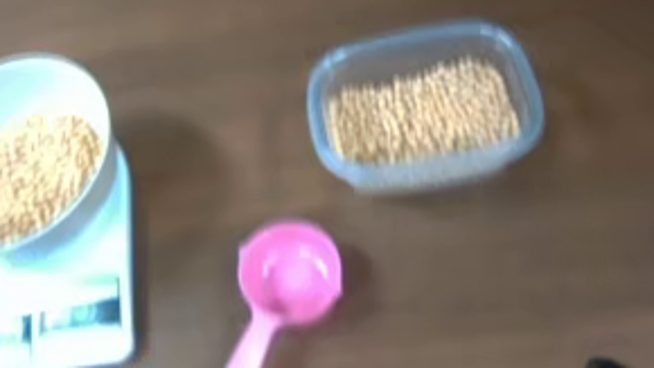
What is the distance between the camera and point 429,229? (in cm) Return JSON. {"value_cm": 57.3}
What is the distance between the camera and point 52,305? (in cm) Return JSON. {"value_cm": 55.0}
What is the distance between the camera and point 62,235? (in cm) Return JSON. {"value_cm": 51.5}
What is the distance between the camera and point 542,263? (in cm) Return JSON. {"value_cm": 55.3}
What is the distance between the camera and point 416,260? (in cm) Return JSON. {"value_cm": 56.2}
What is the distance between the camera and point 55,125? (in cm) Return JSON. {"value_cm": 58.4}
